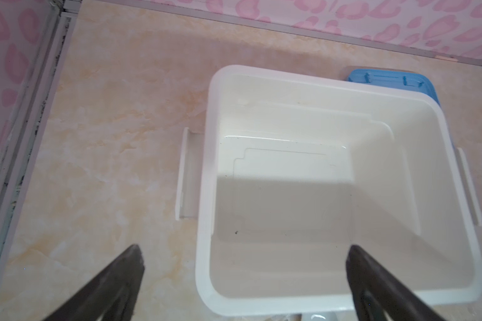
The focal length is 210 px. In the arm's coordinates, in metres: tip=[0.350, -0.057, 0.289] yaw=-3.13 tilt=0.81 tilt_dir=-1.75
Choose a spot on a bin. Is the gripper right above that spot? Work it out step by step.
Bin: pixel (206, 177)
Where the gripper would land: (207, 225)
Error right in the image ≈ -0.011 m
Error up in the image ≈ 0.049 m
Image right, in the arm's axes = (cos(yaw), sin(yaw)) = (cos(-3.13), sin(-3.13)) = (-1.000, -0.012)
Image up, in the arm's axes = (-sin(yaw), cos(yaw)) = (0.012, -1.000)
Move = error right × image right + error up × image up = -0.011 × (-1.000, -0.012) + 0.049 × (0.012, -1.000) = (0.012, -0.049) m
New position = tip + move = (0.350, -0.057) + (0.012, -0.049) = (0.362, -0.106) m
Length of the move = √(0.012² + (-0.049)²) = 0.050 m
Lined up (within 0.02 m)? 0.050 ≥ 0.02, so no
